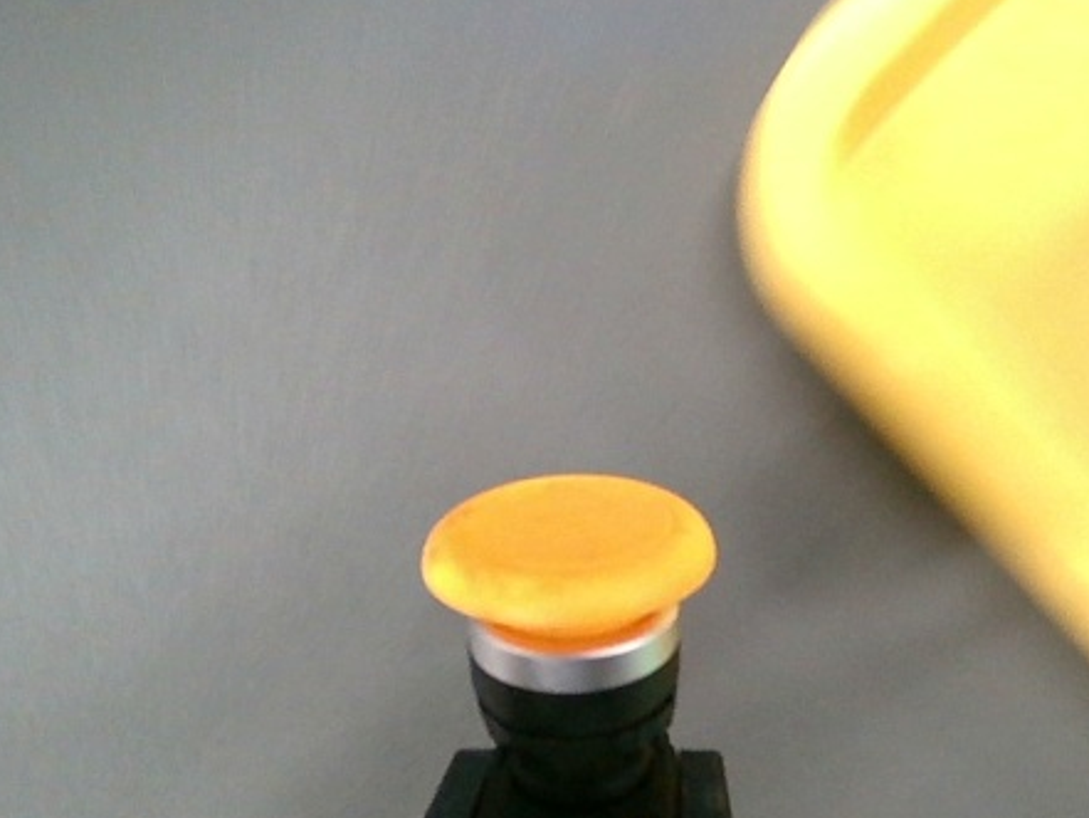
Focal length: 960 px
<question>How far back from the lens is the orange-capped button in centimetres?</question>
<answer>11.7 cm</answer>
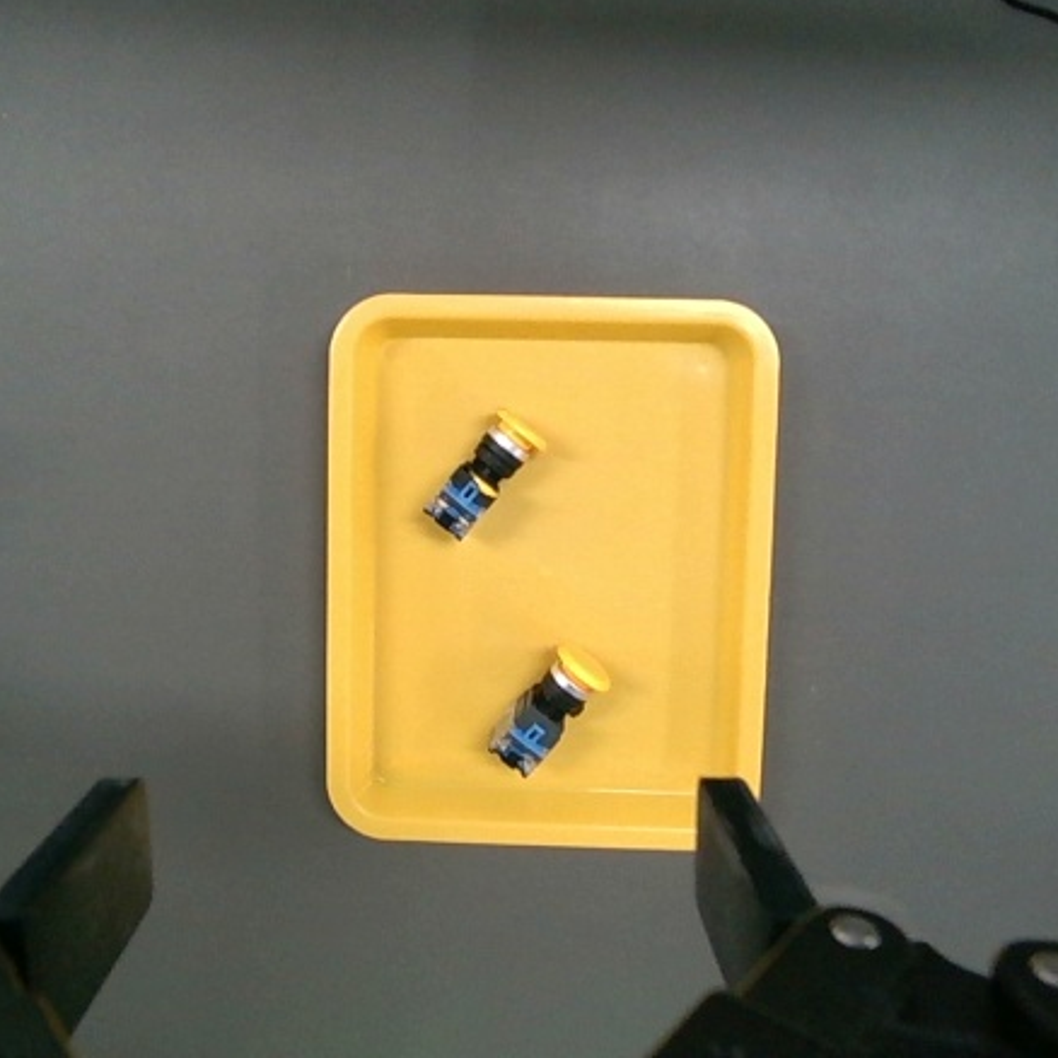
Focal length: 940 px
<question>How far back from the lens is the yellow tray in centimetres?</question>
<answer>58.9 cm</answer>
